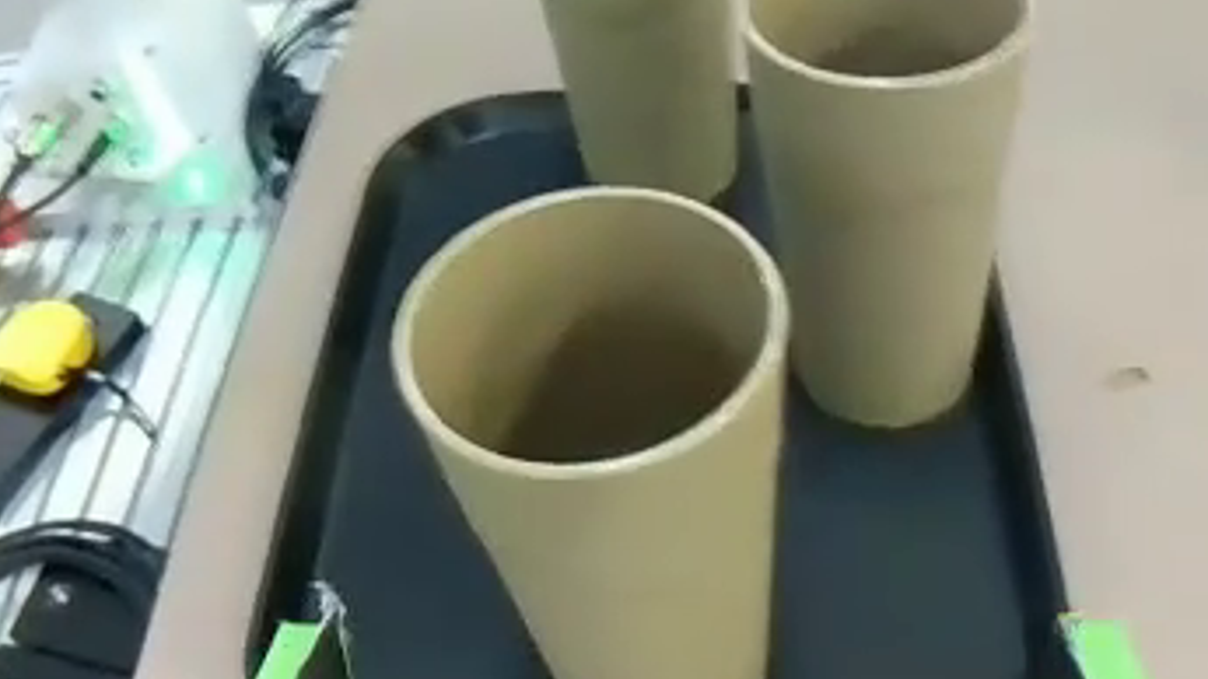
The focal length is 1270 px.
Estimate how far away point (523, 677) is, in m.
0.391
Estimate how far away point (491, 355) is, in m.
0.319
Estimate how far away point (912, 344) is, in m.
0.410
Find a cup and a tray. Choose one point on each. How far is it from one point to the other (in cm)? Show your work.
Cup: at (887, 36), depth ≈ 40.6 cm
Tray: at (919, 586), depth ≈ 40.1 cm
Offset in the image plane ≈ 17.9 cm
Depth offset = 40.6 - 40.1 = 0.5 cm
Straight-line distance = sqrt(offset in the image plane^2 + depth offset^2) = sqrt(17.9^2 + 0.5^2) = 17.9 cm
